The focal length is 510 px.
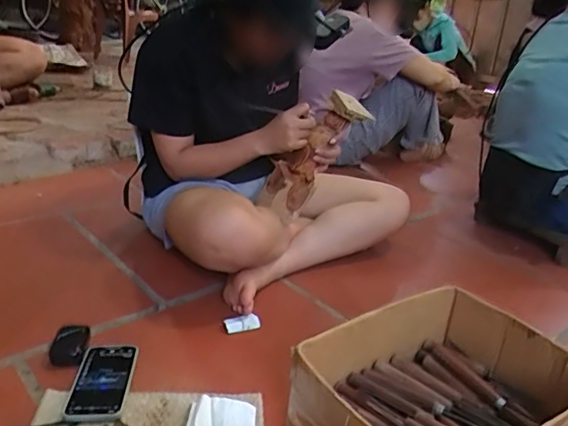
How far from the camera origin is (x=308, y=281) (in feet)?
3.553

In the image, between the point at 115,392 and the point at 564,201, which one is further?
the point at 564,201

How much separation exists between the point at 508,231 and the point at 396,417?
807 mm

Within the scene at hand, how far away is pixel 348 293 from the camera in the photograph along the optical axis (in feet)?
3.542

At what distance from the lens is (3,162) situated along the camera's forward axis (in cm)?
141.9

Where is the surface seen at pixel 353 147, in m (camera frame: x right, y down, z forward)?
(0.252, -0.235, 1.829)

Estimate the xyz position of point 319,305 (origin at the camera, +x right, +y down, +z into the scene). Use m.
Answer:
(0.069, 0.180, 0.993)

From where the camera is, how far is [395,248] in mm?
1296

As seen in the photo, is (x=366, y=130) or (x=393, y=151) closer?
(x=366, y=130)

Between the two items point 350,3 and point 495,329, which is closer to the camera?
point 495,329

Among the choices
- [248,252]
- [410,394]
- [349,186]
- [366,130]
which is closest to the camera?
[410,394]

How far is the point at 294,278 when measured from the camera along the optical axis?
108.0cm

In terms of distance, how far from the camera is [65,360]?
30.68 inches

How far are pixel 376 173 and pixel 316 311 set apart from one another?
0.875 metres

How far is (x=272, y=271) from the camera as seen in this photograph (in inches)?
41.06

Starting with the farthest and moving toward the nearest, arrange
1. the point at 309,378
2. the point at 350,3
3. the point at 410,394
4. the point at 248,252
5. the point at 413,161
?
the point at 413,161
the point at 350,3
the point at 248,252
the point at 410,394
the point at 309,378

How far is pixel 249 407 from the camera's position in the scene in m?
0.711

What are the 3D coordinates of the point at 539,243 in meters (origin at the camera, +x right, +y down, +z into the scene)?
(0.621, 0.074, 1.236)

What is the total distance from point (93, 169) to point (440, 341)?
1138mm

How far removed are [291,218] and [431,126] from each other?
0.826 metres

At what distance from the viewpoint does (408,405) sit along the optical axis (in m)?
0.663

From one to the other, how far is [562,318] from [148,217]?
0.943m

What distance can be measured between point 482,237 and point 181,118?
0.822 meters
